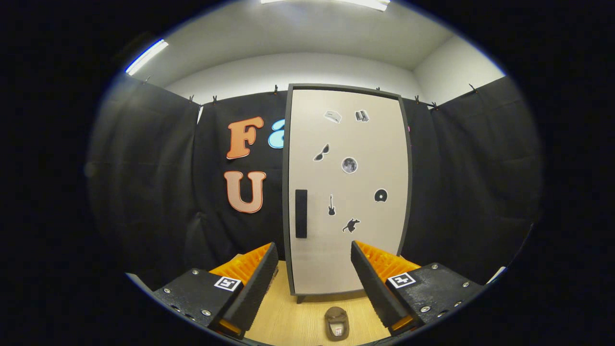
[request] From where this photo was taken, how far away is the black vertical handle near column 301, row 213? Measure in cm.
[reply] approx. 37.2 centimetres
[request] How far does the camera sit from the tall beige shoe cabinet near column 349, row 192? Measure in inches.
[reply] approx. 15.5 inches
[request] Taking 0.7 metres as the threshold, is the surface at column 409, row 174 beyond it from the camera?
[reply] no
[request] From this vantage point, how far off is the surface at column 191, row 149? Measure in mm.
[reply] approx. 886 millimetres
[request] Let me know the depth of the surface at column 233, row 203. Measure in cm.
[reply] approx. 91.1 centimetres
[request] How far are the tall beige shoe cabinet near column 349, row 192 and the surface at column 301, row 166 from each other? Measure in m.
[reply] approx. 0.141 metres
